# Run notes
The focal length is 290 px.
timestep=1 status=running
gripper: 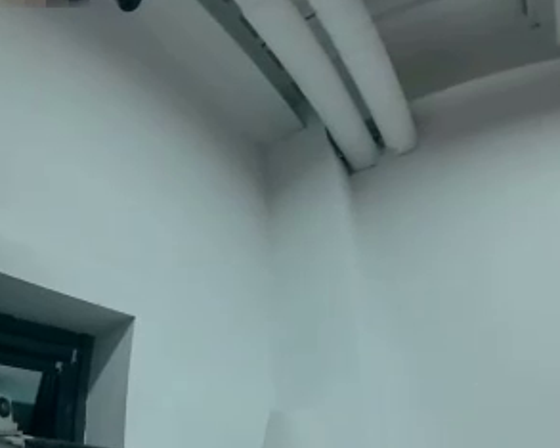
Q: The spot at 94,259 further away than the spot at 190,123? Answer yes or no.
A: No.
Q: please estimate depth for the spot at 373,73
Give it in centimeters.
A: About 124 cm.
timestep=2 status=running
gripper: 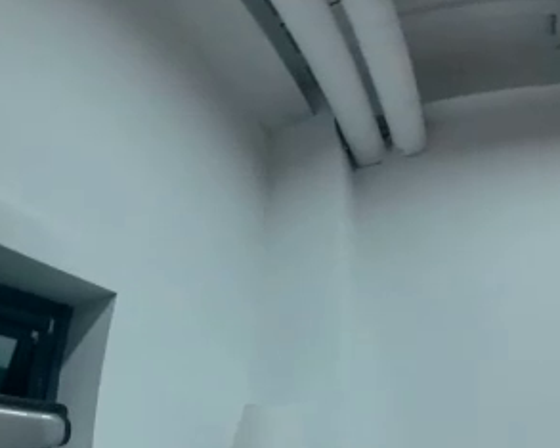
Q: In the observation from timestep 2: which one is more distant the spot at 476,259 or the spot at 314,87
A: The spot at 314,87.
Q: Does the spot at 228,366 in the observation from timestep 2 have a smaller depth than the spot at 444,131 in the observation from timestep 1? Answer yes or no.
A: Yes.
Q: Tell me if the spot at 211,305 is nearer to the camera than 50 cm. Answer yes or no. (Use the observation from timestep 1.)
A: No.
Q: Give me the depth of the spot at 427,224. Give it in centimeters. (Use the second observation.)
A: About 124 cm.
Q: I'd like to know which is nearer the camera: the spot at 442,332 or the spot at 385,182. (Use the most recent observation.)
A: The spot at 442,332.
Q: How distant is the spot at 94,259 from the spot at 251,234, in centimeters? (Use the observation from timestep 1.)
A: About 75 cm.
